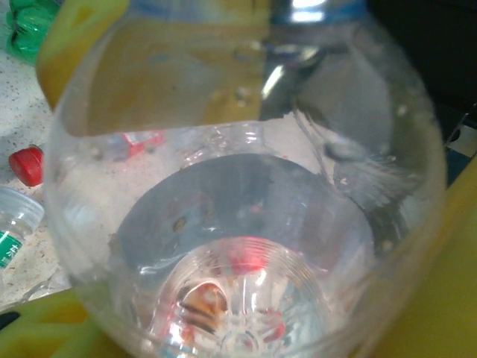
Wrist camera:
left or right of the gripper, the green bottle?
left
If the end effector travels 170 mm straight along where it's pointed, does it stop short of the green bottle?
yes
